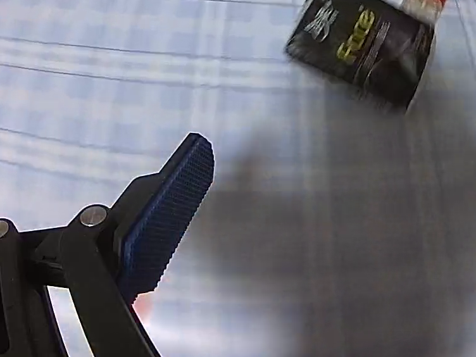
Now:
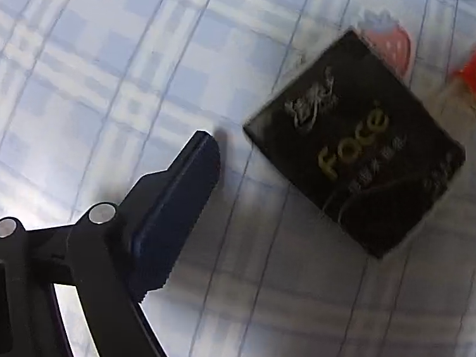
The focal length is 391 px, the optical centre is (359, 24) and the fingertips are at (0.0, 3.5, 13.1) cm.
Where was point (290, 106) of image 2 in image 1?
[309, 26]
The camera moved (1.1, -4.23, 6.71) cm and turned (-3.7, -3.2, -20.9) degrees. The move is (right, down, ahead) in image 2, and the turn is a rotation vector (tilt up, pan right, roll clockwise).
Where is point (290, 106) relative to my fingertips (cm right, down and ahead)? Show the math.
In image 1: (309, 26)
Lens distortion: small
With the camera's turn undone = (309, 26) rotated by (3.7, 3.2, 20.9) degrees = (338, -13)
Disparity in y = -13 - 106 = -119 px
Pixels from centre = -13 - 24 = -37 px
Depth = (focal length · move down - pixels from centre · move ahead) / disparity = (391 · (-4.23) - (-37) · 6.71) / (-119) = (-1653.93 - (-248.27)) / (-119) = -1405.66 / (-119) = 11.8 cm
Right of the camera = (x - centre x) · depth / focal length = (290 - 359) · 11.8 / 391 = -2.1 cm
Down from the camera = (y - centre y) · depth / focal length = (106 - 24) · 11.8 / 391 = 2.5 cm
From the fingertips = (right, down, depth) - fingertips = (-2.1, 2.5, 11.8) - (0.0, 3.5, 13.1) = (-2.1, -1.0, -1.3) cm
Is that point where the fingertips would close? maybe
